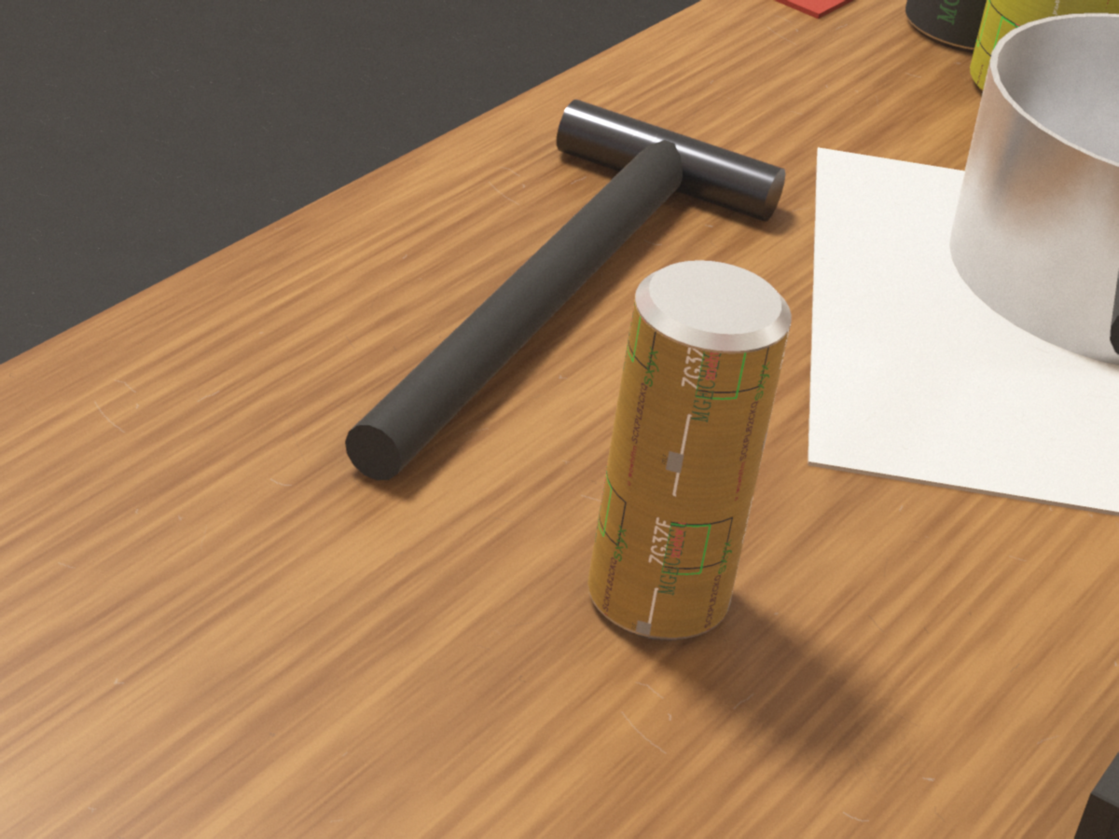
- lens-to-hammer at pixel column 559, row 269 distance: 0.941 m.
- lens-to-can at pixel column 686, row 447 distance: 0.733 m.
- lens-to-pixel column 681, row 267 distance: 0.741 m.
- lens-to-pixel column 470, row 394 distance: 0.877 m.
